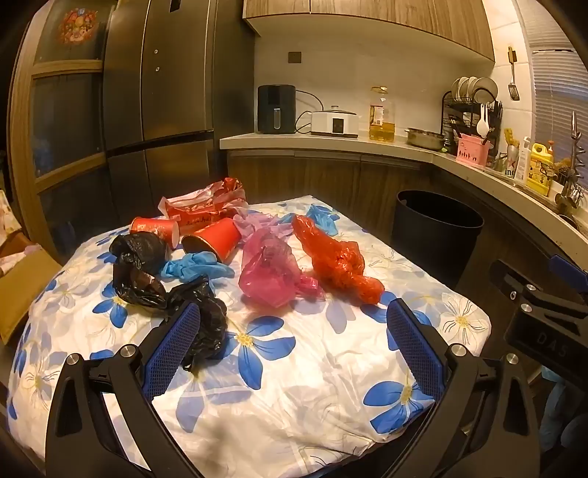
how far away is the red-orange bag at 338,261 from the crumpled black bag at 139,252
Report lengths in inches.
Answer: About 11 in.
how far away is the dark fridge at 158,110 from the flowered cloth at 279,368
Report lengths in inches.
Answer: About 43 in.
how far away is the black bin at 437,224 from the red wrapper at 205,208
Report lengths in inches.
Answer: About 18 in.
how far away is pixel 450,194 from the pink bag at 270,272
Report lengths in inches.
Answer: About 34 in.
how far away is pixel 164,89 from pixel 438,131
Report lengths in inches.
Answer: About 67 in.
